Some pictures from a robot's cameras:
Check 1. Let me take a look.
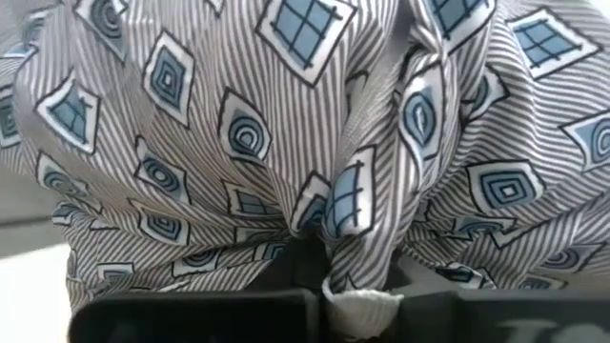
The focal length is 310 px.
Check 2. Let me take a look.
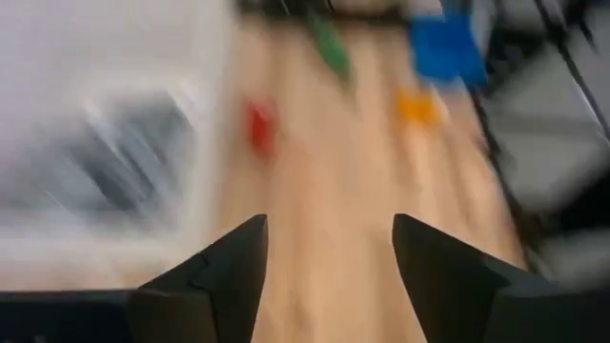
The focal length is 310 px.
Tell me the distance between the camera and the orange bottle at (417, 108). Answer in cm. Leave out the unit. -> 57.0
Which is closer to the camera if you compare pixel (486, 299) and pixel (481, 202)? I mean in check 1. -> pixel (486, 299)
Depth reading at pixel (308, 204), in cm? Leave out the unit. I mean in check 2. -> 45.7
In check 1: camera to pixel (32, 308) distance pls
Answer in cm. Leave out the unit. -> 37.8
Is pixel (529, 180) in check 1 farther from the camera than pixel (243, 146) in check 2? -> No
